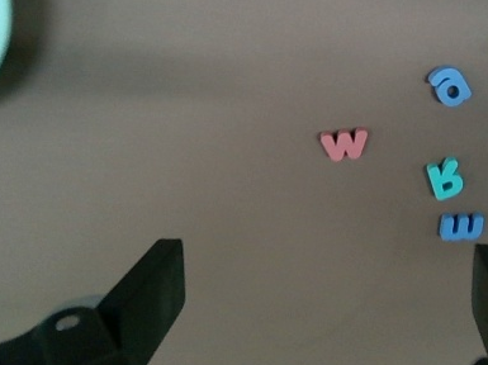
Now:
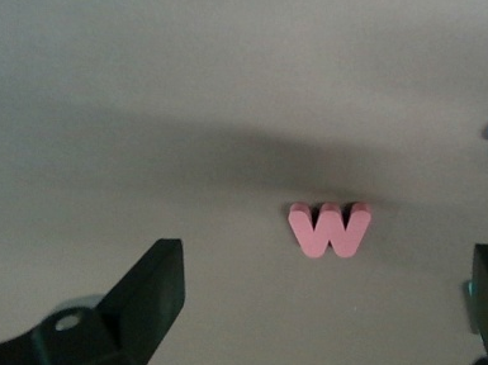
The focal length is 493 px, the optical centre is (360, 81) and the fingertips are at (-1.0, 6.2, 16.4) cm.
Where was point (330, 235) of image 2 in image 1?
[345, 147]
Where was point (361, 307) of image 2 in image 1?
[366, 187]
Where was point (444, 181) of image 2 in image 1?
[406, 109]
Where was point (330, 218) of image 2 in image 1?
[344, 137]
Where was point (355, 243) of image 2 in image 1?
[360, 150]
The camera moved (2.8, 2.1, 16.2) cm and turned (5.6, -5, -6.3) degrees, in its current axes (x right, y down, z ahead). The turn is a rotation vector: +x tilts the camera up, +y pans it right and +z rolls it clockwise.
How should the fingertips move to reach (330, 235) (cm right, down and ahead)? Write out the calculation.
Match in image 1: (345, 147)
Lens distortion: small
With the camera's turn undone = (345, 147) rotated by (-5.6, 5, 6.3) degrees = (378, 197)
Disparity in x = 378 - 330 = 48 px
Pixels from centre = 378 - 360 = 18 px
Depth = (focal length * move right - pixels from centre * move ahead) / disparity = (493 * 2.8 - 18 * 16.2) / 48 = (1380.4 - 291.6) / 48 = 1088.8 / 48 = 22.7 cm
Right of the camera = (x - centre x) * depth / focal length = (330 - 360) * 22.7 / 493 = -1.4 cm
Down from the camera = (y - centre y) * depth / focal length = (235 - 81) * 22.7 / 493 = 7.1 cm
Offset = (right, down, depth) - fingertips = (-1.4, 7.1, 22.7) - (-1.0, 6.2, 16.4) = (-0.4, 0.9, 6.3) cm
If I closed now, would that point be between the fingertips? no
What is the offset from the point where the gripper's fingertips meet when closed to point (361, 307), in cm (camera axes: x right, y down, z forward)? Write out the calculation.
Match in image 1: (366, 187)
Lens distortion: small
With the camera's turn undone = (366, 187) rotated by (-5.6, 5, 6.3) degrees = (395, 242)
Disparity in y = 242 - 307 = -65 px
Pixels from centre = 242 - 81 = 161 px
Depth = (focal length * move down - pixels from centre * move ahead) / disparity = (493 * 2.1 - 161 * 16.2) / (-65) = (1035.3 - 2608.2) / (-65) = -1572.9 / (-65) = 24.2 cm
Right of the camera = (x - centre x) * depth / focal length = (361 - 360) * 24.2 / 493 = 0.0 cm
Down from the camera = (y - centre y) * depth / focal length = (307 - 81) * 24.2 / 493 = 11.1 cm
Offset = (right, down, depth) - fingertips = (0.0, 11.1, 24.2) - (-1.0, 6.2, 16.4) = (1.0, 4.9, 7.8) cm
If I closed now, would that point be between the fingertips? no
